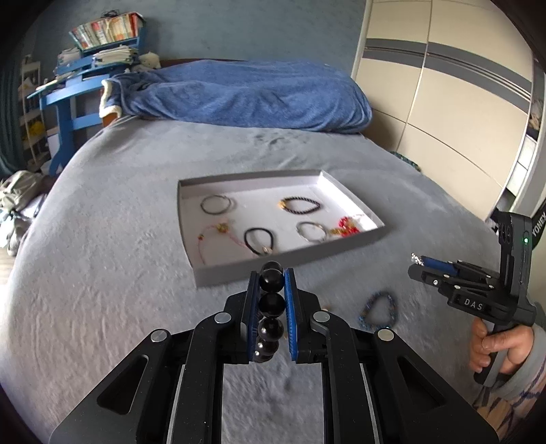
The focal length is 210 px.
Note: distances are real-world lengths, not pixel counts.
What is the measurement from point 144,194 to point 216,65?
101.1 cm

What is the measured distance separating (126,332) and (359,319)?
0.25m

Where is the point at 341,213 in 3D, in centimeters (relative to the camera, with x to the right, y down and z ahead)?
(12.6, -2.3, 37.5)

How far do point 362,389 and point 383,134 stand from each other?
1891 mm

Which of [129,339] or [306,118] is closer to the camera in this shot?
[129,339]

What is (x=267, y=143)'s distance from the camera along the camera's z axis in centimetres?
62.5

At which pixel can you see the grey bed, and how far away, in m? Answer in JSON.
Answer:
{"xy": [102, 273], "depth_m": 0.190}

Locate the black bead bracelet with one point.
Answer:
(271, 304)

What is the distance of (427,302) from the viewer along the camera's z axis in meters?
0.23

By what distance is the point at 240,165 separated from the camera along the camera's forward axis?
48.3cm

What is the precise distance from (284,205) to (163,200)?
20.9 cm

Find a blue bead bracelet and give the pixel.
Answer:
[377, 313]

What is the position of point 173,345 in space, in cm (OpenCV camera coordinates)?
(-3.7, 4.5, 6.3)

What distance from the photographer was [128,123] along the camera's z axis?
0.61m

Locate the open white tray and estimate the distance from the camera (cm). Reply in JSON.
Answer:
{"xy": [191, 239], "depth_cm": 26.3}

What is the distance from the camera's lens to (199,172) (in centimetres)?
42.3

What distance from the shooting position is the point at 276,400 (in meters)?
0.13

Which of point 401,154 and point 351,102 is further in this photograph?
point 401,154

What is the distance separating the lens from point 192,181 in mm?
327

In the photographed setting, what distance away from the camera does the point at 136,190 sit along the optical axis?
335 mm

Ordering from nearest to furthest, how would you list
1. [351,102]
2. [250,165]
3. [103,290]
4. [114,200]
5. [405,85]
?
[103,290] → [114,200] → [250,165] → [351,102] → [405,85]
